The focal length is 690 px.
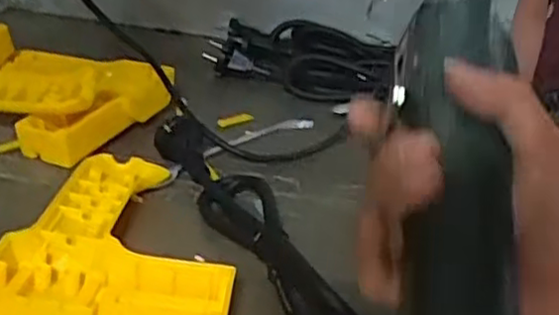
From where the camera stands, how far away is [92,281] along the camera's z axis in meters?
0.355

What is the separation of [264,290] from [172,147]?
0.146 m

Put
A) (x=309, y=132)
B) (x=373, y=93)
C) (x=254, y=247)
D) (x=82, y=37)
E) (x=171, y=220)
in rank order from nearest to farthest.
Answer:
(x=254, y=247) → (x=171, y=220) → (x=309, y=132) → (x=373, y=93) → (x=82, y=37)

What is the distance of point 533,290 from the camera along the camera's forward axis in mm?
255

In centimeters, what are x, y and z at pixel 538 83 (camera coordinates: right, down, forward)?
(40.3, -11.5, 104.7)

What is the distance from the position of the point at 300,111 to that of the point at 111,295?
0.818ft

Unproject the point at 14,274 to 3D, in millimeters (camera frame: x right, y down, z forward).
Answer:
(-132, 59, 350)

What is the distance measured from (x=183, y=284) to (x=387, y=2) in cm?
44.7

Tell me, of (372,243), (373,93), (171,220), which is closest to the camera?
(372,243)

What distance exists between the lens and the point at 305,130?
52.9 centimetres

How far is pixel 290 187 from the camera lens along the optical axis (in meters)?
0.457

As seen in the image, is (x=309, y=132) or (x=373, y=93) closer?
(x=309, y=132)

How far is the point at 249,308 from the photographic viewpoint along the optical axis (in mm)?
353

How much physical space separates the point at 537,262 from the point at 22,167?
1.085ft

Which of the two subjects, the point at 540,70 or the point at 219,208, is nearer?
the point at 219,208

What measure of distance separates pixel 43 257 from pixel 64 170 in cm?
10.2

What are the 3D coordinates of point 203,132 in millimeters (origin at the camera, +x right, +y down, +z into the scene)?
(-52, -18, 477)

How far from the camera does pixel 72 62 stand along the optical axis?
549mm

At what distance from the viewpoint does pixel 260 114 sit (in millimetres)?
578

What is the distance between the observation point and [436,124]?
0.849 feet

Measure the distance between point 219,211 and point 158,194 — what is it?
0.046m

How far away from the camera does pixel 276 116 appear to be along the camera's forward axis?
572 millimetres

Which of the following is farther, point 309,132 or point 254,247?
point 309,132
